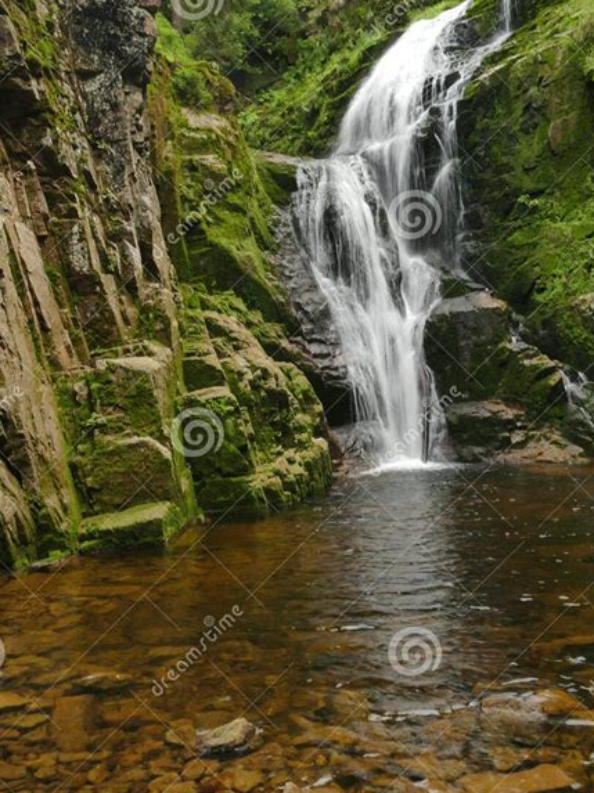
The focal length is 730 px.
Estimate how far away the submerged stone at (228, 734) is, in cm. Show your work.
Endpoints: (195, 751), (260, 729)
True size ≈ 29.4 cm
Apparent size = √((260 − 195)² + (751 − 729)²) = 69 px
Distance = focal length × true size ÷ apparent size = 730 × 29.4 ÷ 69 = 311.0 cm
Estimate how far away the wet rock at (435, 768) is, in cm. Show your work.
Endpoints: (405, 766), (465, 768)
True size ≈ 23.2 cm
Apparent size = √((465 − 405)² + (768 − 766)²) = 60 px
Distance = focal length × true size ÷ apparent size = 730 × 23.2 ÷ 60 = 282.3 cm
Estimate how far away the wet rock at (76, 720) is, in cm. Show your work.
Endpoints: (74, 695), (74, 751)
True size ≈ 25.9 cm
Apparent size = 751 − 695 = 56 px
Distance = focal length × true size ÷ apparent size = 730 × 25.9 ÷ 56 = 337.6 cm
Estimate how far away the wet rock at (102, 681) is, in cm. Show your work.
Endpoints: (72, 684), (133, 681)
True size ≈ 31.2 cm
Apparent size = √((133 − 72)² + (684 − 681)²) = 61 px
Distance = focal length × true size ÷ apparent size = 730 × 31.2 ÷ 61 = 373.4 cm
